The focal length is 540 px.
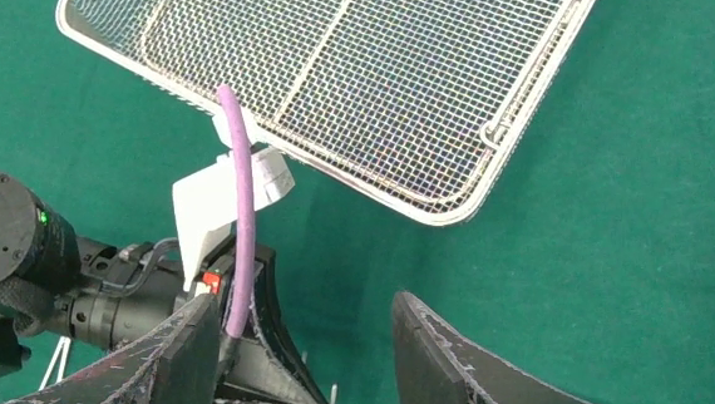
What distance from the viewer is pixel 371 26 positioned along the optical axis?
1.388ft

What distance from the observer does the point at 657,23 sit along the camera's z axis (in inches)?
14.84

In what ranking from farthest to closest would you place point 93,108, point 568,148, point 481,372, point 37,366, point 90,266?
point 93,108 > point 37,366 > point 568,148 > point 90,266 > point 481,372

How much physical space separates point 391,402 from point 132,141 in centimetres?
29.3

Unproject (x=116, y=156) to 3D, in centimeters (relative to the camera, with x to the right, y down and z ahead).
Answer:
(-20.2, -3.8, 44.2)

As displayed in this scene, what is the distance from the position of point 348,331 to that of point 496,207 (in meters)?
0.13

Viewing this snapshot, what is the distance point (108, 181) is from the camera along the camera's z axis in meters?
0.44

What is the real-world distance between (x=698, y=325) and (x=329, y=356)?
8.83 inches

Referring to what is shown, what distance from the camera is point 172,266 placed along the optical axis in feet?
0.92

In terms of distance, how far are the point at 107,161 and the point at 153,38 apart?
11.4 cm

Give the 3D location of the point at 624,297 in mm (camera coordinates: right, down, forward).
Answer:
(161, 59, 337)

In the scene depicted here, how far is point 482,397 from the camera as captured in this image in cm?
7.9

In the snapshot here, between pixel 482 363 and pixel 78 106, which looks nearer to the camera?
pixel 482 363

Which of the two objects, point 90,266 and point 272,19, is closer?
point 90,266

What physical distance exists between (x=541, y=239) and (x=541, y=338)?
2.47 inches

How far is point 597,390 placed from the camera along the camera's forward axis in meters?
0.33

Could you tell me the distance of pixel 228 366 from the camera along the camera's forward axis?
0.902 ft

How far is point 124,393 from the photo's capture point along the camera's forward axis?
77 mm

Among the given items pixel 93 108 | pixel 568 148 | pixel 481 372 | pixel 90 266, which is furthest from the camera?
pixel 93 108

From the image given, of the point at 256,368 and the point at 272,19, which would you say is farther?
the point at 272,19

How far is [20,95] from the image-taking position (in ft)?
1.58

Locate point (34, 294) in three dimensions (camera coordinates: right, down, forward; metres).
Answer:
(-0.146, 0.042, 0.233)

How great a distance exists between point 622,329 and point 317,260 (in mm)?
198
